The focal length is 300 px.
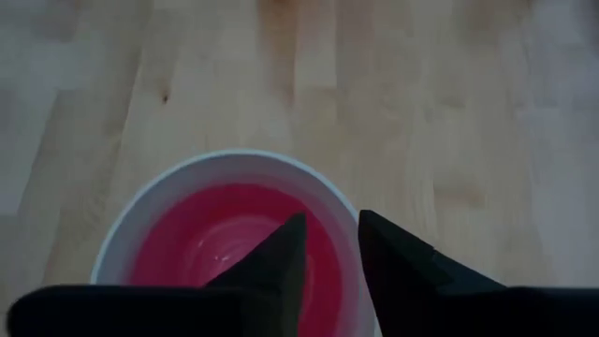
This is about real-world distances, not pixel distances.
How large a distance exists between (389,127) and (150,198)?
0.211m

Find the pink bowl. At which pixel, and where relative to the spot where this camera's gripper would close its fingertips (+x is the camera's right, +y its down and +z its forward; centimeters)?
(225, 245), offset (-6.7, 3.7, 11.1)

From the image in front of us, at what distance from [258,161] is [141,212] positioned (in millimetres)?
74

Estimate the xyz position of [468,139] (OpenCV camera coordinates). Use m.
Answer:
(0.152, -0.028, 0.277)

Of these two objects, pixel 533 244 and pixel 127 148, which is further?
pixel 127 148

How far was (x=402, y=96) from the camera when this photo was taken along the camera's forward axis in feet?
0.962

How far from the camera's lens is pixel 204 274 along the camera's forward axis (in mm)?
216

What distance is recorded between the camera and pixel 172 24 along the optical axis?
1.112ft

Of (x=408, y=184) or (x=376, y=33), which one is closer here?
(x=408, y=184)

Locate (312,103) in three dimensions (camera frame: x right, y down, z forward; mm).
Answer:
(9, -65, 299)

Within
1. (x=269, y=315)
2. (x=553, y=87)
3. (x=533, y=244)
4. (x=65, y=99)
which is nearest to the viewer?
(x=269, y=315)

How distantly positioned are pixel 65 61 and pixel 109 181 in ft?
0.527

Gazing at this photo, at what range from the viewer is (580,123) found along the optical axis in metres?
0.272

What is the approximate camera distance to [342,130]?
11.36 inches

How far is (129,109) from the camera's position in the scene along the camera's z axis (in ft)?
1.027

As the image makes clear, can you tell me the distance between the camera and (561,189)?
25.8 cm

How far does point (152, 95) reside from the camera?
315 millimetres

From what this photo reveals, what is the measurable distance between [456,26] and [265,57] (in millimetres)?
200
